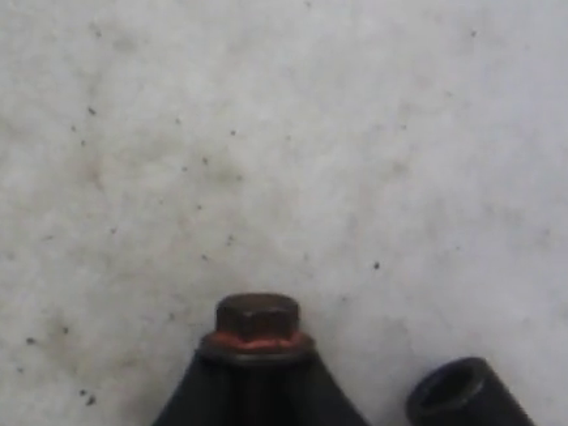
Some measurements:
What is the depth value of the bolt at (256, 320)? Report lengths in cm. 10.6
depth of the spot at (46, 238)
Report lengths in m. 0.117
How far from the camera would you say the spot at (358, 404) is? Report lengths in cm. 12.6
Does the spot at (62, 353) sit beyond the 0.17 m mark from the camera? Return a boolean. False
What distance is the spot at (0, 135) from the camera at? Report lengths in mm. 117
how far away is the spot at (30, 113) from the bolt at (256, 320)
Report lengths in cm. 5.7
